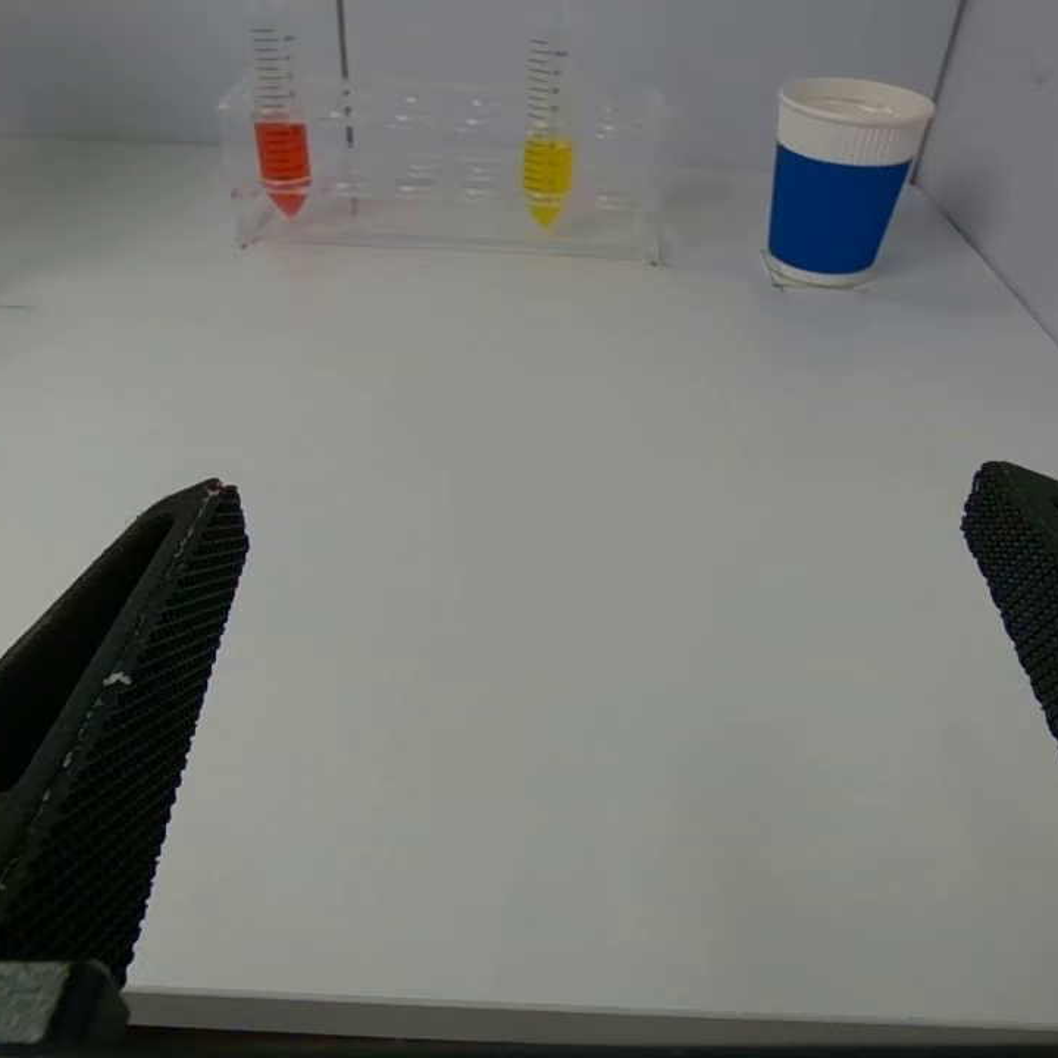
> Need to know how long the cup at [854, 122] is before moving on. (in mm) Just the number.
108
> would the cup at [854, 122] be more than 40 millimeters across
yes
